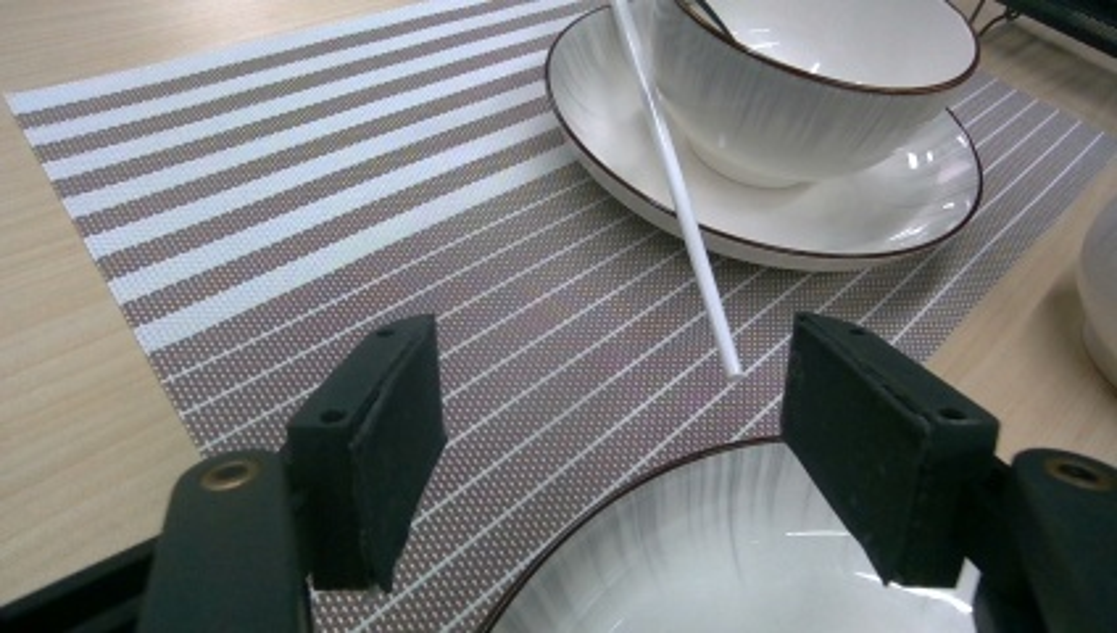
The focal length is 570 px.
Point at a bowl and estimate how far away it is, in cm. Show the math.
Position in the image: (802, 93)
Endpoints: (662, 93), (949, 93)
Size in pixels = 949 - 662 = 287 px
Actual size ≈ 9.1 cm
Distance from the camera = focal length × actual size / size in pixels = 570 × 9.1 / 287 = 18.1 cm
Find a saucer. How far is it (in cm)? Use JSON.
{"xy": [846, 222], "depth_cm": 23.3}
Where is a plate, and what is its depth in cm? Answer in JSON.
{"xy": [715, 549], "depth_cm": 13.2}
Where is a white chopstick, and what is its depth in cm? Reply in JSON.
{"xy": [646, 88], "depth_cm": 21.9}
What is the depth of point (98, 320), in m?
0.17
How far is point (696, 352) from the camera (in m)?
0.19
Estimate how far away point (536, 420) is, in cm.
17.1
